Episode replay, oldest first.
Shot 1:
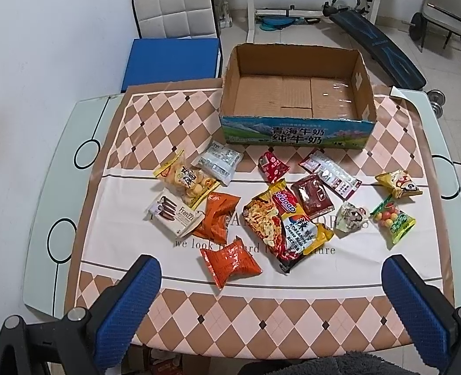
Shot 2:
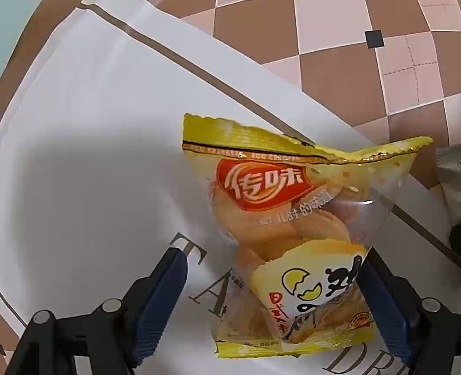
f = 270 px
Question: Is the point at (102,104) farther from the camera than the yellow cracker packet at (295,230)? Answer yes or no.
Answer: yes

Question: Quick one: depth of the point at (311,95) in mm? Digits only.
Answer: 124

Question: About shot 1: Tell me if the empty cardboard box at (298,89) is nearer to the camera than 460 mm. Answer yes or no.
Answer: no

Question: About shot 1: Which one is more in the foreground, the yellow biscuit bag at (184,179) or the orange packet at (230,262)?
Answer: orange packet

